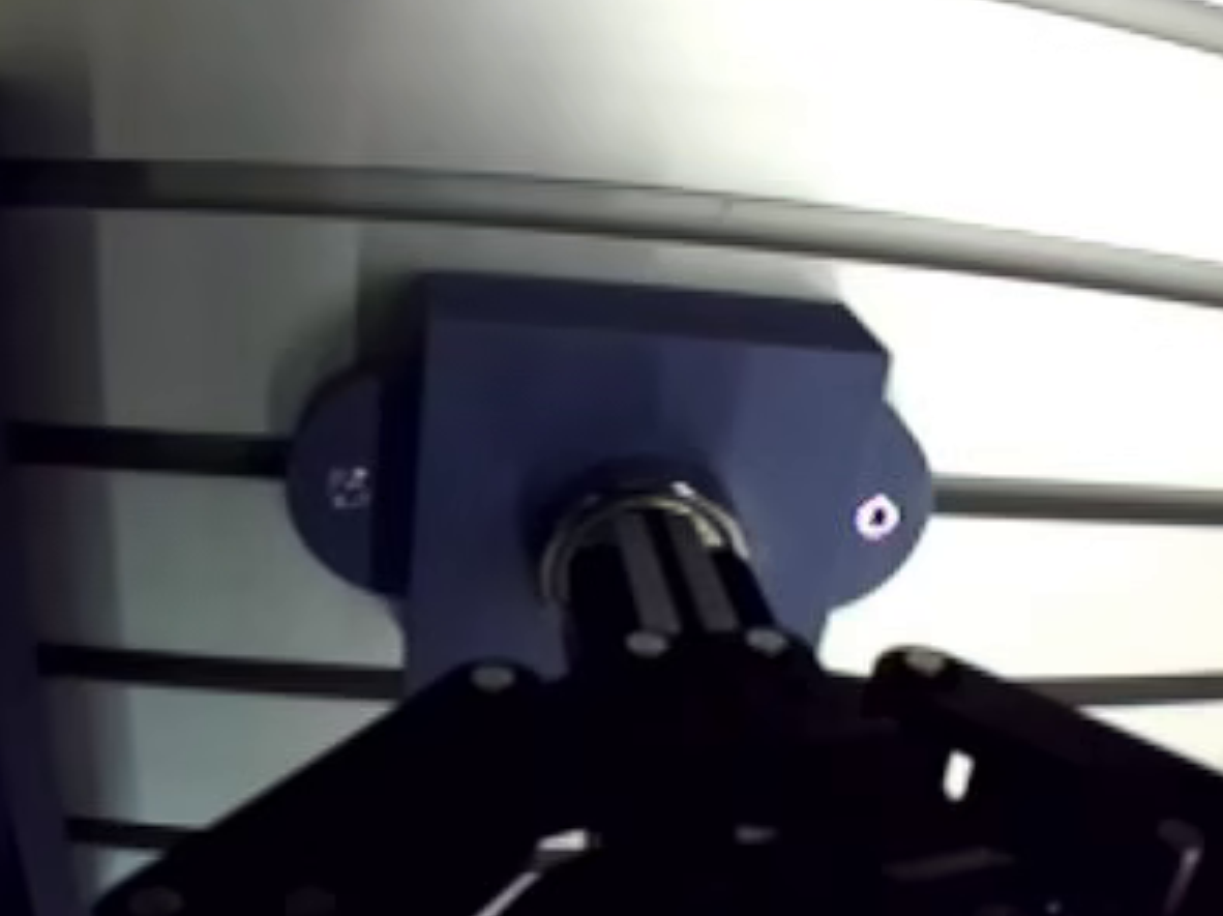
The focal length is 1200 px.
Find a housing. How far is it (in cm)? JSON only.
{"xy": [498, 380], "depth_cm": 18.3}
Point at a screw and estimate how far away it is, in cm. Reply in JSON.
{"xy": [352, 495], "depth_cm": 20.8}
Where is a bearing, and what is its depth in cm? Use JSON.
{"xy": [606, 510], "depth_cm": 17.8}
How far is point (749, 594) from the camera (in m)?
0.159
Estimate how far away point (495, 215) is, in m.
0.200
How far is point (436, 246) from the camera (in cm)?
19.9
